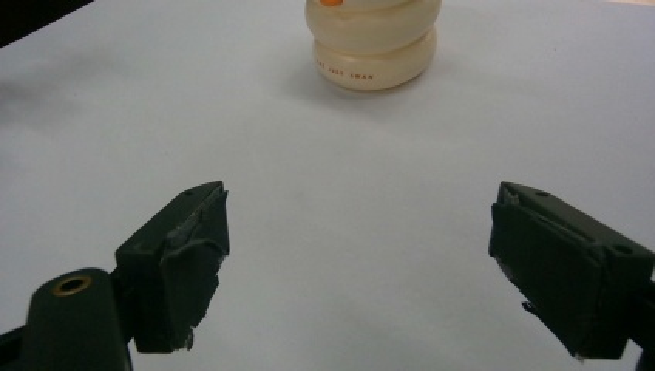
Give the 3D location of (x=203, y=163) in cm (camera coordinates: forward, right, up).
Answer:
(25.7, -9.5, 1.7)

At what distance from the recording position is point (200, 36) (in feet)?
1.250

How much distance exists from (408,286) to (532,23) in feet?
0.884

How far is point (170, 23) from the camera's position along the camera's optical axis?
1.353 feet

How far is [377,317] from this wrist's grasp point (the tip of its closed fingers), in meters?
0.088

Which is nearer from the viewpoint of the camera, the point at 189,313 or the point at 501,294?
the point at 189,313

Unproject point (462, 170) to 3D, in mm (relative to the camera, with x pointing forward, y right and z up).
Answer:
(215, 87, 9)

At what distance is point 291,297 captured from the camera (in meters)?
0.185

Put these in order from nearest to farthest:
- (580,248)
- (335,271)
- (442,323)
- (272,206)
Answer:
1. (580,248)
2. (442,323)
3. (335,271)
4. (272,206)

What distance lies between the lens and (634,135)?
0.210 meters

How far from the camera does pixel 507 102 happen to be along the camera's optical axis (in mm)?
244

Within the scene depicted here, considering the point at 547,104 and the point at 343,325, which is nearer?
the point at 343,325

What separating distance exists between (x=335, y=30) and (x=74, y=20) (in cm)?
43.5

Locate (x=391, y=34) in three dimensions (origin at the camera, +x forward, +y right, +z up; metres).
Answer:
(0.229, 0.044, 0.103)

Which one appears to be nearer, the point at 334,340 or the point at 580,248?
the point at 580,248

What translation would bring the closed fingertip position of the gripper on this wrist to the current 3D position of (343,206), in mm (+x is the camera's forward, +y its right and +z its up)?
(101, 2, -7)

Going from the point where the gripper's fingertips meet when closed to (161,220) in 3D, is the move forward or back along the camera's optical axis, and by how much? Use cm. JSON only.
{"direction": "back", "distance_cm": 3.7}

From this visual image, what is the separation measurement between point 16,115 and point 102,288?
0.399 metres

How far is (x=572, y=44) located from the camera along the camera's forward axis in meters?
0.272

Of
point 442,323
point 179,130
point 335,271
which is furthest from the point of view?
point 179,130

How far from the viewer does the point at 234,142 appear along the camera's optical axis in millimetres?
265

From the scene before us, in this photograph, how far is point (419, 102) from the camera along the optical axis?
25.8cm

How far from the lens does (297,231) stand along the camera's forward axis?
20.9 cm

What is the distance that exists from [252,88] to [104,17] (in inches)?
12.26

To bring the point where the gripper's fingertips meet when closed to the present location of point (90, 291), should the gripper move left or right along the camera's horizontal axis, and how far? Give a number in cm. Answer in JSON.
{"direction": "left", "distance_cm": 5.2}

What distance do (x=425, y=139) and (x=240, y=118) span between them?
151mm

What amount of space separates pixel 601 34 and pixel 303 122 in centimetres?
25.4
